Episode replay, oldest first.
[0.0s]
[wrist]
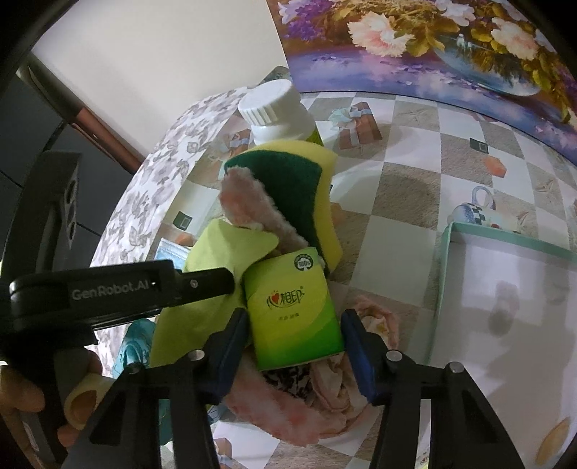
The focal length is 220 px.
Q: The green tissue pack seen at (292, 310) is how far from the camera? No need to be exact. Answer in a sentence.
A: The distance from the camera to the green tissue pack seen at (292, 310) is 111 millimeters.
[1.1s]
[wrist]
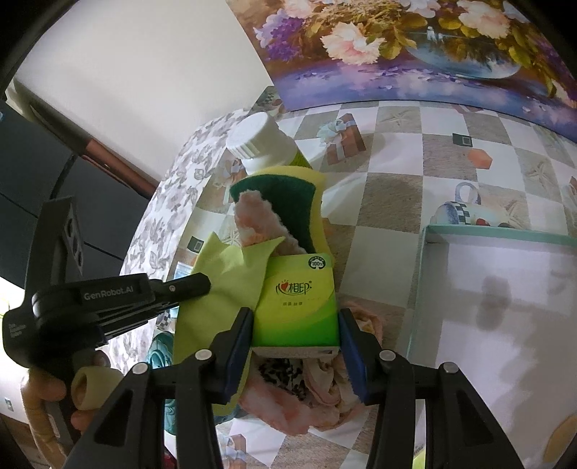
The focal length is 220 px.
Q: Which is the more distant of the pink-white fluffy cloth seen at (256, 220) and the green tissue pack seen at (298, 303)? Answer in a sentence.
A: Of the pink-white fluffy cloth seen at (256, 220) and the green tissue pack seen at (298, 303), the one sitting further away is the pink-white fluffy cloth.
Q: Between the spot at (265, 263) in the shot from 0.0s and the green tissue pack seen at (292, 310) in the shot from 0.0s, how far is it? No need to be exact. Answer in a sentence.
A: The distance from the green tissue pack seen at (292, 310) in the shot from 0.0s to the spot at (265, 263) in the shot from 0.0s is 31 millimeters.
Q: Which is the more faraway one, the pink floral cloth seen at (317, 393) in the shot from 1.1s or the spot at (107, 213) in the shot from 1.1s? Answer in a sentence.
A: In terms of distance to the camera, between the pink floral cloth seen at (317, 393) in the shot from 1.1s and the spot at (107, 213) in the shot from 1.1s the larger belongs to the spot at (107, 213) in the shot from 1.1s.
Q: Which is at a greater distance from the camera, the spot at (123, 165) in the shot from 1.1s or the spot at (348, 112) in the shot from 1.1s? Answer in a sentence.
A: Out of the spot at (123, 165) in the shot from 1.1s and the spot at (348, 112) in the shot from 1.1s, the one further from the camera is the spot at (123, 165) in the shot from 1.1s.
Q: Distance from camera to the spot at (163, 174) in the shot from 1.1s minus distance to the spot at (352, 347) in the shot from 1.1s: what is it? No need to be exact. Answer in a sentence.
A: The depth of the spot at (163, 174) in the shot from 1.1s exceeds that of the spot at (352, 347) in the shot from 1.1s by 965 millimeters.
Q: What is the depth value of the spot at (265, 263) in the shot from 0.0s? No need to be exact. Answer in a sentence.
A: Looking through the camera, the spot at (265, 263) in the shot from 0.0s is about 125 millimeters away.
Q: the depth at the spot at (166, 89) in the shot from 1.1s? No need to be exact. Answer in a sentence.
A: Along the camera's viewing axis, the spot at (166, 89) in the shot from 1.1s is 436 millimeters out.
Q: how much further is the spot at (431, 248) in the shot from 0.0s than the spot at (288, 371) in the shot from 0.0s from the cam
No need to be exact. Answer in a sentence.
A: Relative to the camera, the spot at (431, 248) in the shot from 0.0s is deeper than the spot at (288, 371) in the shot from 0.0s by 31 millimeters.
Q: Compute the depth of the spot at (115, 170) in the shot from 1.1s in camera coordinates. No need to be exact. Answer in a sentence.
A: The z-distance from the camera to the spot at (115, 170) in the shot from 1.1s is 970 millimeters.
